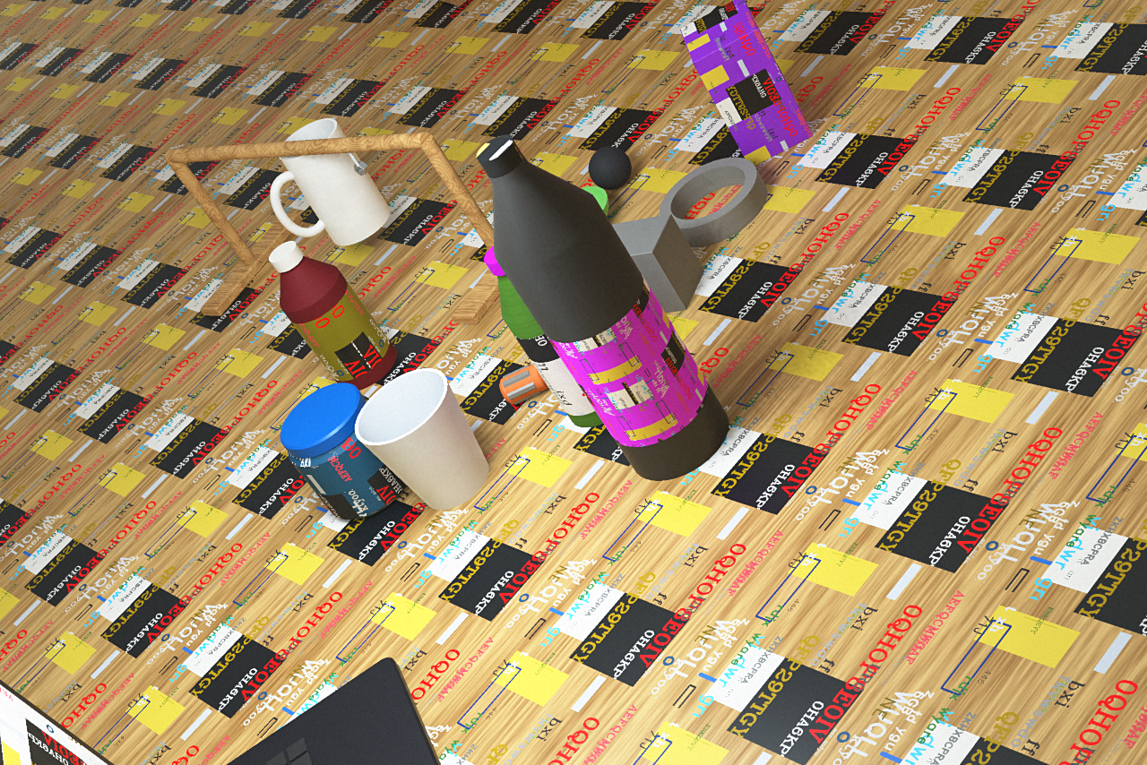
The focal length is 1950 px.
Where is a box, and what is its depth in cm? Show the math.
Pixel: (745, 81)
Opposite edges: (709, 13), (781, 152)
Span in pixels = sqrt((781 - 709)^2 + (152 - 13)^2) = 157 px
Real span ≈ 14.6 cm
Distance from the camera = focal length * real span / span in pixels = 1950 * 14.6 / 157 = 181.3 cm
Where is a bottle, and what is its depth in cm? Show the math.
Pixel: (601, 316)
Opposite edges: (546, 335), (640, 273)
Span in pixels = sqrt((640 - 546)^2 + (335 - 273)^2) = 113 px
Real span ≈ 8.6 cm
Distance from the camera = focal length * real span / span in pixels = 1950 * 8.6 / 113 = 148.4 cm
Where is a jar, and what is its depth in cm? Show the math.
Pixel: (338, 453)
Opposite edges: (312, 393), (370, 515)
Span in pixels = sqrt((370 - 312)^2 + (515 - 393)^2) = 135 px
Real span ≈ 12.0 cm
Distance from the camera = focal length * real span / span in pixels = 1950 * 12.0 / 135 = 173.3 cm
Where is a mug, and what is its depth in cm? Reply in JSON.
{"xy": [331, 190], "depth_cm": 200.7}
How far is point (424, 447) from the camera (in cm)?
162.6
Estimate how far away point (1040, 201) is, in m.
1.593
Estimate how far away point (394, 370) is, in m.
1.894
